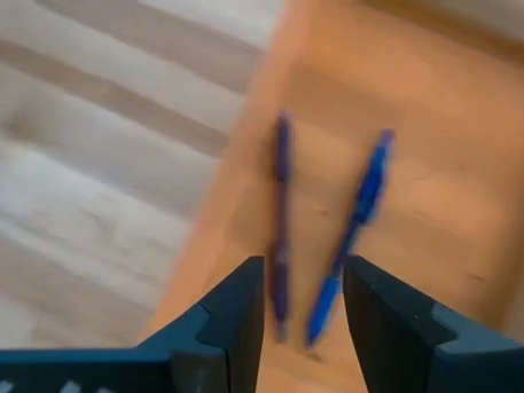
**Question:** Quick one: fingertip distance to the blue pen @ x=374, y=179? Measure in inches. Number only.
**Answer:** 5.4

